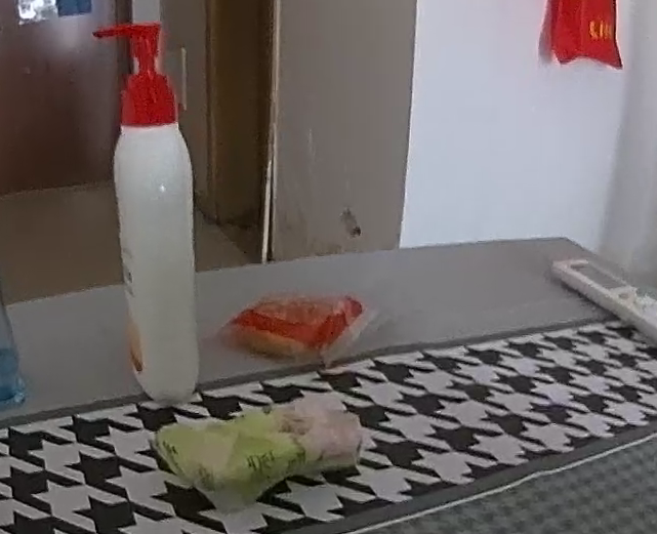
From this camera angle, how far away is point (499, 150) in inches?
59.62

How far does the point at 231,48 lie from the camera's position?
2.63 metres

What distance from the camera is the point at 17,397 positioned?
32.0 cm

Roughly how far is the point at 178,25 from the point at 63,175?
1.17 meters

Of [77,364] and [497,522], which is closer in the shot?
[497,522]

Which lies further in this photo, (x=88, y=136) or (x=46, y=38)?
(x=88, y=136)

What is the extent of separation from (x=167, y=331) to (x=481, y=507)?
17.7 cm

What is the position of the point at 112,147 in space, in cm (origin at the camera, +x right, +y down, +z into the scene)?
(-126.1, -76.1, 360.9)

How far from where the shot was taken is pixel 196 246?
2.63m

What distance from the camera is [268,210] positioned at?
2.24m

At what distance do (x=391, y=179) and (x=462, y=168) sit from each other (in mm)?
175

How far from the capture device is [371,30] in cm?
148.0

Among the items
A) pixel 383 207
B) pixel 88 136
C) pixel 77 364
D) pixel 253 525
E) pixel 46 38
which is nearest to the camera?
pixel 253 525

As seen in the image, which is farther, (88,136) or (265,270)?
(88,136)

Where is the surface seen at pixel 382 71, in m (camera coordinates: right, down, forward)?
(0.138, -0.473, 1.466)

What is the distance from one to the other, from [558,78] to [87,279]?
177.0 cm

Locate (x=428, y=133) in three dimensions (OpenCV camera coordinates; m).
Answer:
(0.232, -0.309, 1.416)

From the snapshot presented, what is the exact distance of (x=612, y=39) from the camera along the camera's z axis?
4.671ft

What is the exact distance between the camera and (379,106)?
1.50m

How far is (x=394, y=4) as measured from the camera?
1.38m

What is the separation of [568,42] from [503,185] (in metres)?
0.41

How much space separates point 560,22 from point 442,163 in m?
0.48

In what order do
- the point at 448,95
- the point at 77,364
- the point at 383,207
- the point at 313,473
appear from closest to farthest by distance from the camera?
the point at 313,473 < the point at 77,364 < the point at 448,95 < the point at 383,207
